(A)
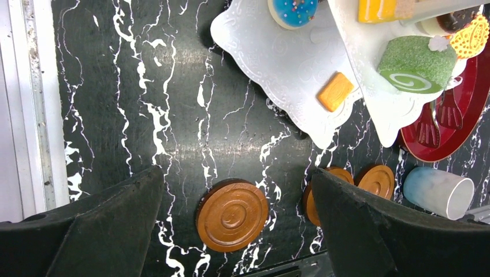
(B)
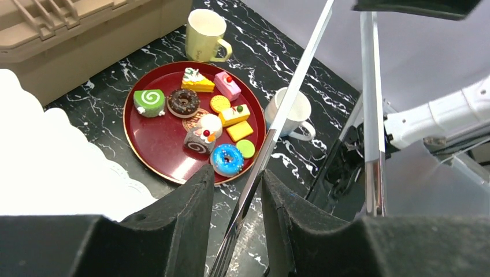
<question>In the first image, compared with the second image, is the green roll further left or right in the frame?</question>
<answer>Right.</answer>
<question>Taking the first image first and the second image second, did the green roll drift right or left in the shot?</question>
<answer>Left.</answer>
